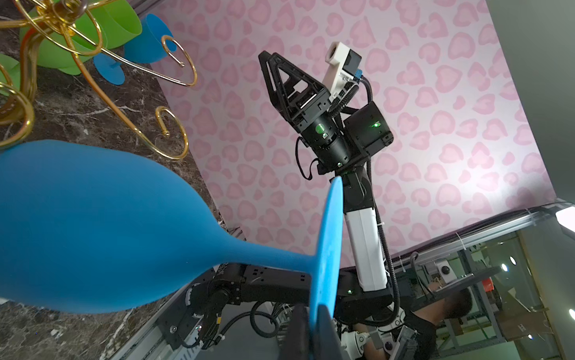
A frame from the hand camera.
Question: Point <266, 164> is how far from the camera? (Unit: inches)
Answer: 34.9 in

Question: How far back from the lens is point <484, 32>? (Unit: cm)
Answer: 66.7 cm

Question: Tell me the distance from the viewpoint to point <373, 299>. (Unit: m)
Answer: 0.501 m

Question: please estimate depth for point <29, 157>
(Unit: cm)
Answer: 12.7 cm

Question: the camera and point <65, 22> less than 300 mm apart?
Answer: yes

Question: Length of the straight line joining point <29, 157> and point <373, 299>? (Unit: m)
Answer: 0.517 m

